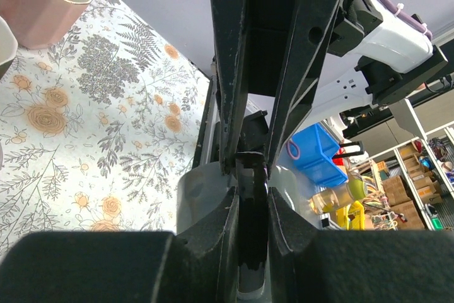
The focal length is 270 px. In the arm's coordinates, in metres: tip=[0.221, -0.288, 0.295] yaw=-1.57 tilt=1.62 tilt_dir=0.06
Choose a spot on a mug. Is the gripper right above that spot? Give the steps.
Mug: pixel (40, 19)
Spot straight below the gripper: (52, 295)
Offset right in the picture ~ -0.175 m
Offset up in the picture ~ 0.261 m
Picture right, in the arm's axes = (cos(yaw), sin(yaw)) = (cos(-1.57), sin(-1.57)) = (0.001, -1.000)
Picture up, in the arm's axes = (-sin(yaw), cos(yaw)) = (1.000, 0.001)
Move = offset right * picture right + offset up * picture up = -0.175 * (0.001, -1.000) + 0.261 * (1.000, 0.001) = (0.261, 0.175) m
New position = tip + move = (0.221, -0.288) + (0.261, 0.175) = (0.482, -0.113) m
Length of the move = sqrt(0.261**2 + 0.175**2) = 0.314 m
Lined up (within 0.02 m)? 0.314 >= 0.02, so no
